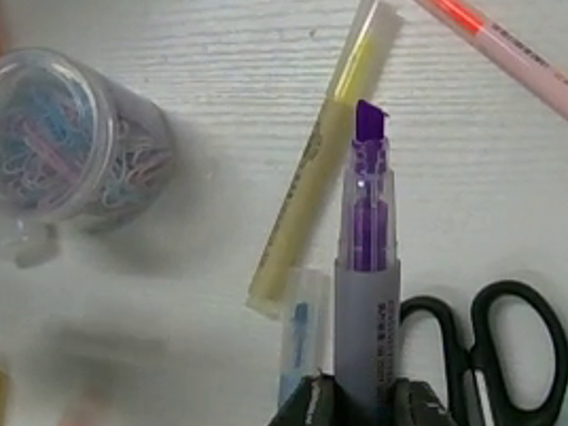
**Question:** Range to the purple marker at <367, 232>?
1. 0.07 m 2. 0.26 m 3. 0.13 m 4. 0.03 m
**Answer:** 3

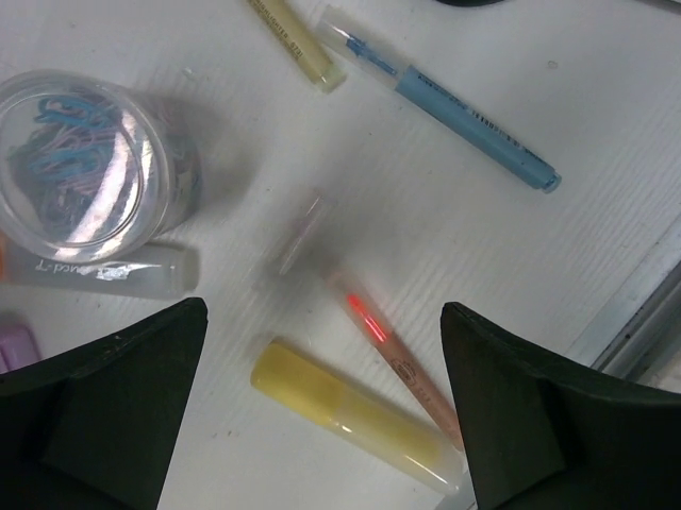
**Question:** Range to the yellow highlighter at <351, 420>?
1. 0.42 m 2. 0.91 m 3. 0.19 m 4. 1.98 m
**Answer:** 3

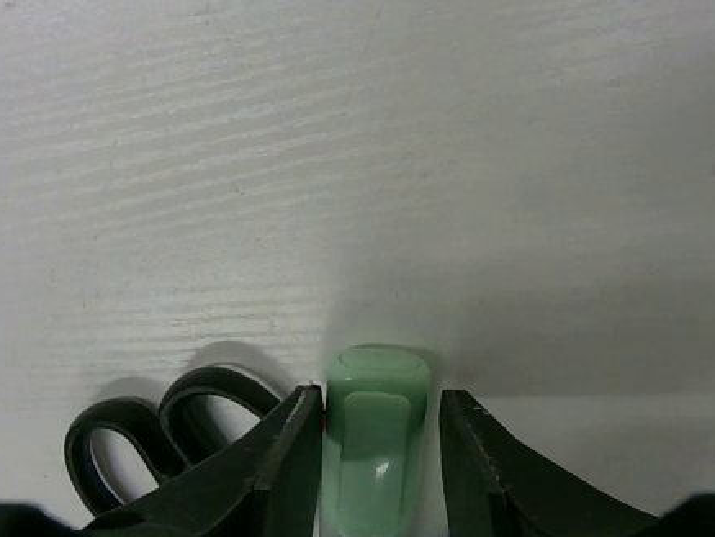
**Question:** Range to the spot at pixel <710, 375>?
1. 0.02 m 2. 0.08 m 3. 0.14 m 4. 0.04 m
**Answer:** 3

